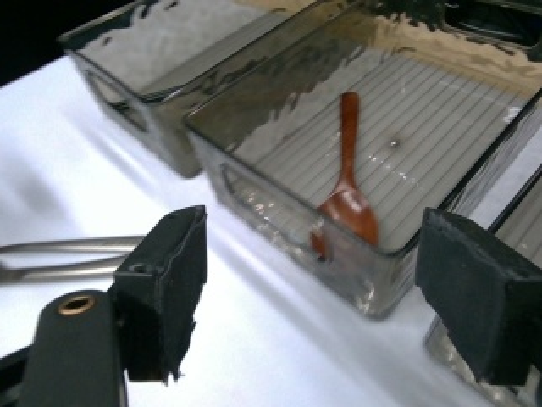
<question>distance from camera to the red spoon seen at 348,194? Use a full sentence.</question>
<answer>The red spoon seen at 348,194 sits 24 cm from the camera.</answer>
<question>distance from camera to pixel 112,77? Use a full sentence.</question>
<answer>Pixel 112,77 sits 27 cm from the camera.</answer>
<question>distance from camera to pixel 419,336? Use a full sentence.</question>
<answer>Pixel 419,336 sits 20 cm from the camera.</answer>
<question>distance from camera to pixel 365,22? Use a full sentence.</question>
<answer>Pixel 365,22 sits 31 cm from the camera.</answer>
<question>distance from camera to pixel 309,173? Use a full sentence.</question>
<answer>Pixel 309,173 sits 28 cm from the camera.</answer>
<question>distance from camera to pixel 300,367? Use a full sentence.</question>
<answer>Pixel 300,367 sits 20 cm from the camera.</answer>
